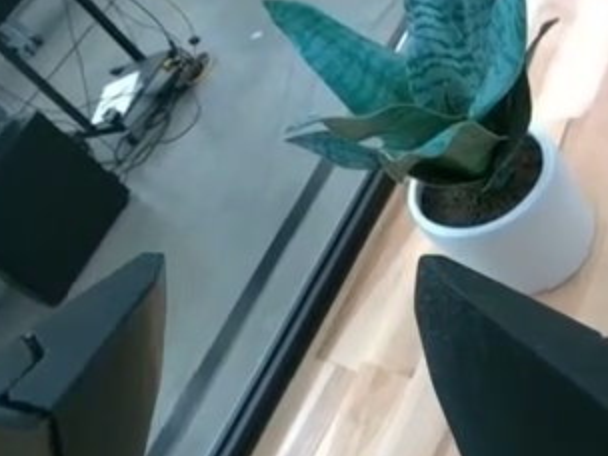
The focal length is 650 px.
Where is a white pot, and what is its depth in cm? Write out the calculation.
Pixel: (529, 249)
Opposite edges: (442, 251), (580, 192)
Apparent size = sqrt((580 - 442)**2 + (251 - 192)**2) = 150 px
True size ~ 9.1 cm
Distance from the camera = focal length * true size / apparent size = 650 * 9.1 / 150 = 39.4 cm
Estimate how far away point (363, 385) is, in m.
0.46
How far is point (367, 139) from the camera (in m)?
0.34
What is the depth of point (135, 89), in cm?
321.1
